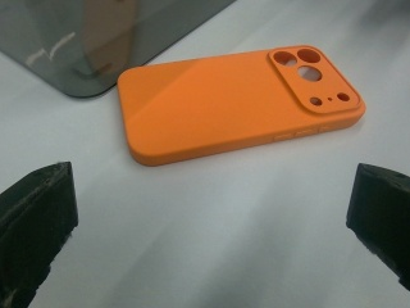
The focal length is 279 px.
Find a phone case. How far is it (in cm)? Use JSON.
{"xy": [236, 102], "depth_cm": 17.4}
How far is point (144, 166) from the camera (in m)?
0.159
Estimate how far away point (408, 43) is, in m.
0.243
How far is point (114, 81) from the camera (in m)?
0.194
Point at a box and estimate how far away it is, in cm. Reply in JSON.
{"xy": [74, 39], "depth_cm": 15.8}
